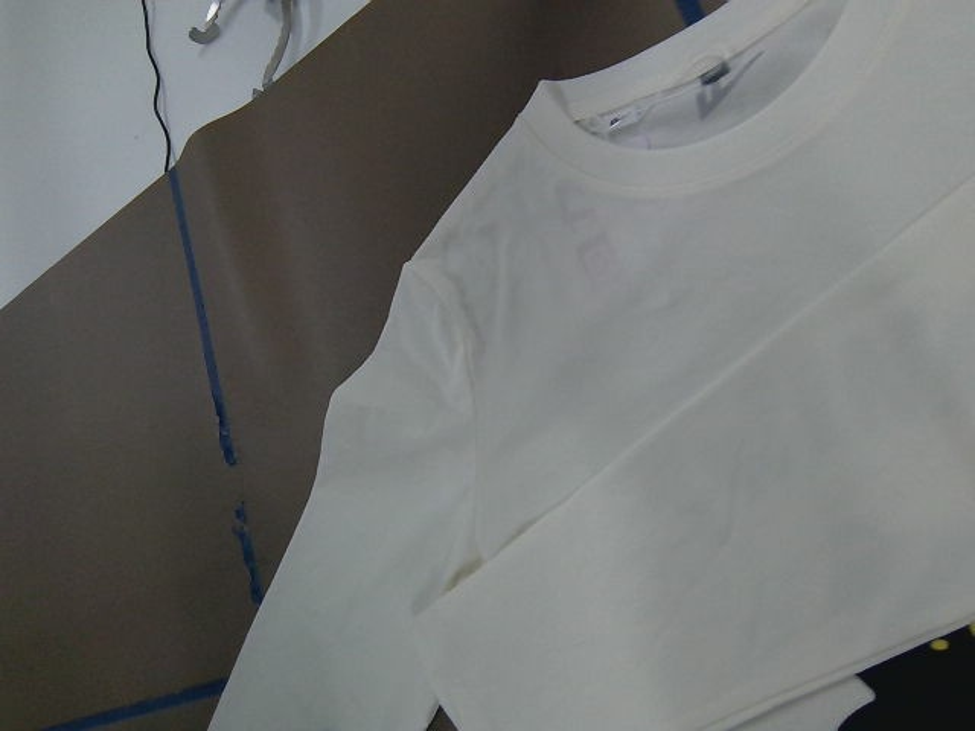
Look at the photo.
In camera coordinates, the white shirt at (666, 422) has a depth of 14 inches.
